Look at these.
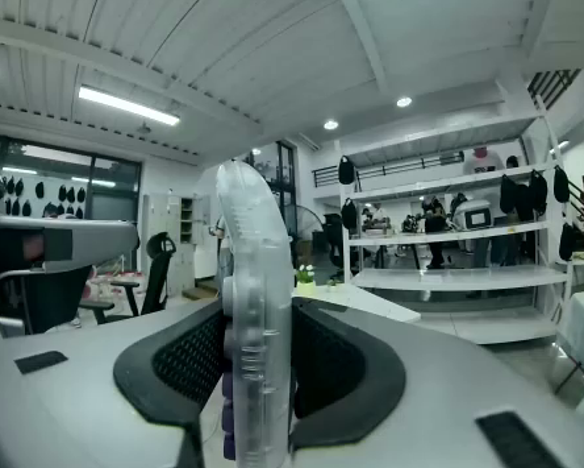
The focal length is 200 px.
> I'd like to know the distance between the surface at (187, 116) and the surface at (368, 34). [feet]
Approximately 8.4 feet.
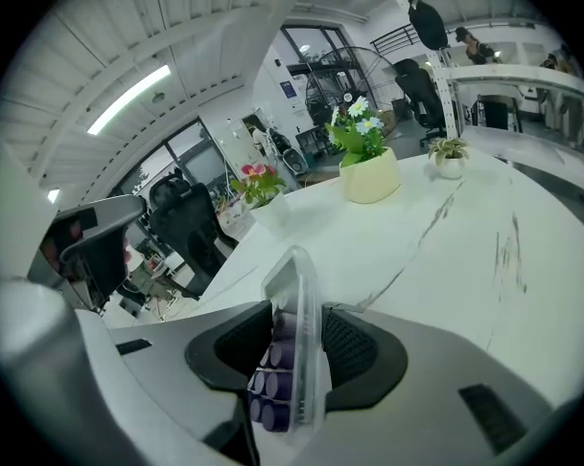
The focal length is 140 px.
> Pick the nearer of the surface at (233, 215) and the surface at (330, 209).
Looks like the surface at (330, 209).
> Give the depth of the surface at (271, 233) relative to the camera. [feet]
Maybe 1.2 feet.
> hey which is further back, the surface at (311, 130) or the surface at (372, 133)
I'd go with the surface at (311, 130).
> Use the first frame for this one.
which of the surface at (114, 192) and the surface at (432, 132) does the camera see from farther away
The surface at (114, 192) is deeper.
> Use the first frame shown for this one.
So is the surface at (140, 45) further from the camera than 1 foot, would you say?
yes
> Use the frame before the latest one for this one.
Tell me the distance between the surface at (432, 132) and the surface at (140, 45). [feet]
I get 9.0 feet.
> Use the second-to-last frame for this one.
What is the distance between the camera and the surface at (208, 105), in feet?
The camera is 6.6 feet from the surface at (208, 105).
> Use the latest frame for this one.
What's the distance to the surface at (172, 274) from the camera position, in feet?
Estimated at 9.4 feet.
